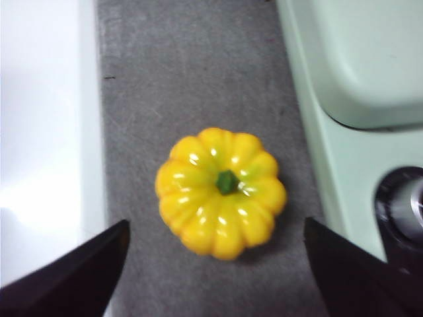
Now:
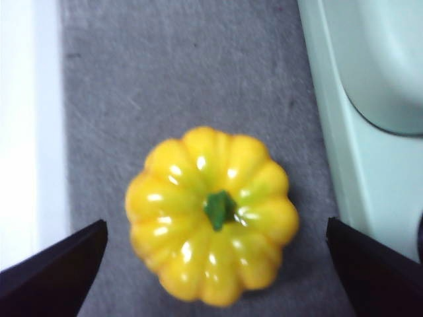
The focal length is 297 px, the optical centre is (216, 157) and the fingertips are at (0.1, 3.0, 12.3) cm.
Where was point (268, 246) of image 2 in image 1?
[263, 210]
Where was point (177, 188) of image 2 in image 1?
[195, 168]
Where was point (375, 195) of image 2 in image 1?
[341, 174]
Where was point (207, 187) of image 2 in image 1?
[217, 168]
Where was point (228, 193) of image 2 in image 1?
[232, 172]
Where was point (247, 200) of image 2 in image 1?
[247, 177]
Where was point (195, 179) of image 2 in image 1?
[209, 162]
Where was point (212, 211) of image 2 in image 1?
[221, 184]
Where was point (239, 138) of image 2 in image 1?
[240, 134]
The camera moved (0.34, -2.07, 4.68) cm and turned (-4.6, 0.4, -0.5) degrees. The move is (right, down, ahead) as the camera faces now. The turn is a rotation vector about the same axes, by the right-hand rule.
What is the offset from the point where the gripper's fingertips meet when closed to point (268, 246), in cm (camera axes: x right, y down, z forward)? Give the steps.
In image 1: (263, 210)
Lens distortion: small
Corrected for the turn = (263, 210) rotated by (4.6, -0.4, 0.5) degrees = (260, 186)
Shift in y = 186 − 246 = -60 px
Pixels from centre = 186 − 157 = 29 px
Depth = (focal length × move down − pixels from centre × move ahead) ÷ shift = (297 × (-2.07) − 29 × 4.68) ÷ (-60) = (-614.79 − 135.72) ÷ (-60) = -750.51 ÷ (-60) = 12.5 cm
Right of the camera = (x − centre x) × depth ÷ focal length = (268 − 216) × 12.5 ÷ 297 = 2.2 cm
Down from the camera = (y − centre y) × depth ÷ focal length = (246 − 157) × 12.5 ÷ 297 = 3.7 cm
Offset = (right, down, depth) − fingertips = (2.2, 3.7, 12.5) − (0.1, 3.0, 12.3) = (2.1, 0.7, 0.2) cm
If I closed now, would that point be between the fingertips? maybe
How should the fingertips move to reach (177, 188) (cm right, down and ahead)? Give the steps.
In image 1: (195, 168)
Lens distortion: small
Corrected for the turn = (195, 168) rotated by (4.6, -0.4, 0.5) degrees = (193, 144)
Shift in y = 144 − 188 = -44 px
Pixels from centre = 144 − 157 = -13 px
Depth = (focal length × move down − pixels from centre × move ahead) ÷ shift = (297 × (-2.07) − (-13) × 4.68) ÷ (-44) = (-614.79 − (-60.84)) ÷ (-44) = -553.95 ÷ (-44) = 12.6 cm
Right of the camera = (x − centre x) × depth ÷ focal length = (177 − 216) × 12.6 ÷ 297 = -1.7 cm
Down from the camera = (y − centre y) × depth ÷ focal length = (188 − 157) × 12.6 ÷ 297 = 1.3 cm
Offset = (right, down, depth) − fingertips = (-1.7, 1.3, 12.6) − (0.1, 3.0, 12.3) = (-1.8, -1.7, 0.3) cm
If I closed now, would that point be between the fingertips? maybe
